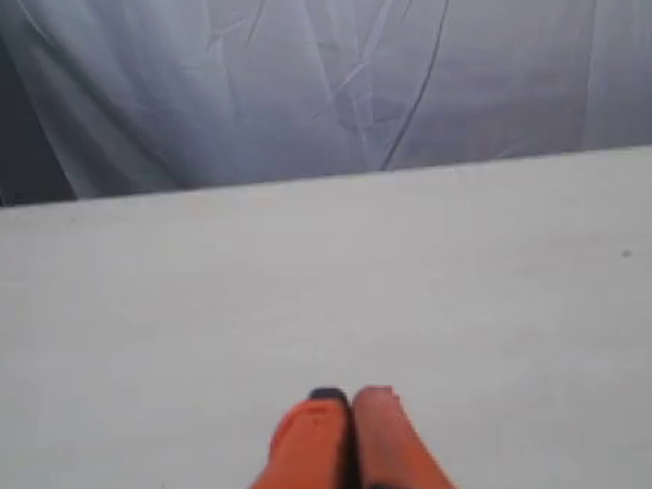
So how far away from us is pixel x=12, y=173 in this picture in m?
Around 0.936 metres.

How far is pixel x=409, y=348 from me, looking through this camera in m?
Around 0.450 metres.

Tell me how far into the scene pixel x=401, y=61 sits, measured from the camera. Answer in m.
Around 0.746 metres.

From this vantage point, how far off is pixel x=373, y=480 in m?
Around 0.087 metres.

Relative to the camera, is pixel x=40, y=140 nearer than pixel x=611, y=406?
Nope.

how far apart pixel x=401, y=61 and pixel x=12, y=173
Answer in m.
Around 0.517 metres.

What's the range from the camera to pixel x=348, y=45 in m?
Around 0.736 metres.

